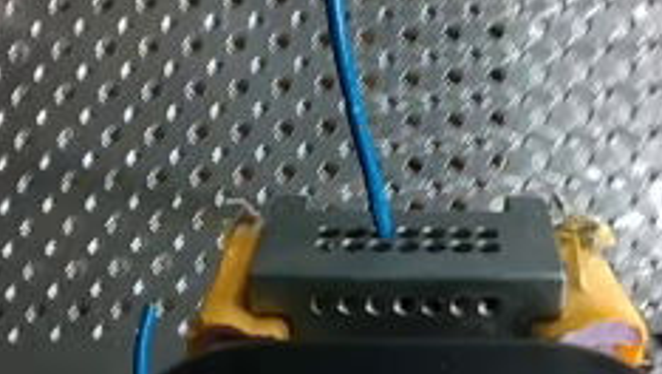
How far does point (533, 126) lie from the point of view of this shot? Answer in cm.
About 40.8 cm from the camera.
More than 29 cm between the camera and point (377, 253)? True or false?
False.
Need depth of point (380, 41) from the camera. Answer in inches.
Somewhere near 16.2 in.
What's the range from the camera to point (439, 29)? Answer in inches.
Estimated at 16.1 in.
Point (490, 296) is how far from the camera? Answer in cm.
Around 11.6 cm.
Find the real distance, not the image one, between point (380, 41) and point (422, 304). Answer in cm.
Approximately 30.7 cm.
